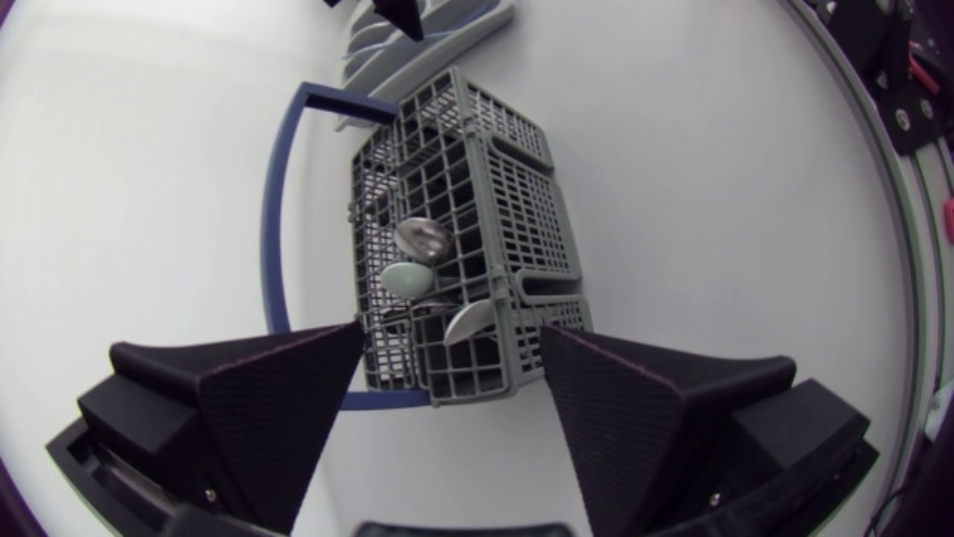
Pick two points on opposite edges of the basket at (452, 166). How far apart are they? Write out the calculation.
True size ≈ 18.0 cm
Edge pixels: (354, 248), (567, 222)
Size in the image = √((567 - 354)² + (248 - 222)²) = 215 px
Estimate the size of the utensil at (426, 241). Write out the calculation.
True size ≈ 3.4 cm
Edge pixels: (394, 233), (450, 247)
Size in the image = √((450 - 394)² + (247 - 233)²) = 58 px
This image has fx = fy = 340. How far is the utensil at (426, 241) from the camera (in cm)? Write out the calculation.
Distance from the camera = focal length × true size / size in the image = 340 × 3.4 / 58 = 19.9 cm
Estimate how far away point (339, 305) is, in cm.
55.7
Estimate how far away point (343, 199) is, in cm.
58.9
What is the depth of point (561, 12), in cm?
29.6
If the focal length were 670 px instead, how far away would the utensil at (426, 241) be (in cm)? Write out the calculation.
Distance from the camera = focal length × true size / size in the image = 670 × 3.4 / 58 = 39.3 cm
